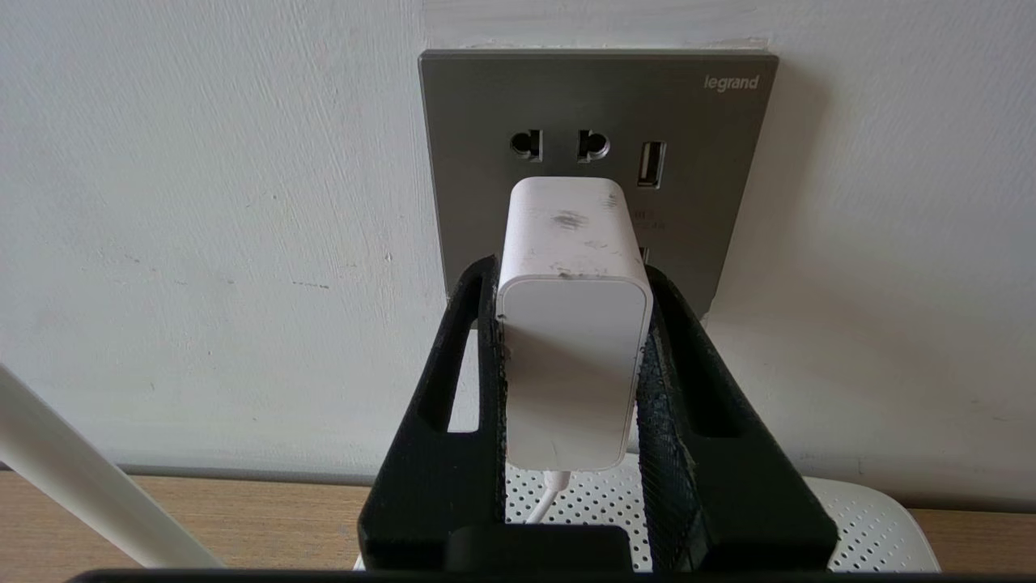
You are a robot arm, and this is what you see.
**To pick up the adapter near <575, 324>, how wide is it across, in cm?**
2.8 cm

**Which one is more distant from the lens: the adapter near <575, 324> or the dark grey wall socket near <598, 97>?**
the dark grey wall socket

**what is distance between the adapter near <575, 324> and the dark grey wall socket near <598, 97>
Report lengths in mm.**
58 mm

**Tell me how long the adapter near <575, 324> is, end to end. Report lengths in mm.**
72 mm

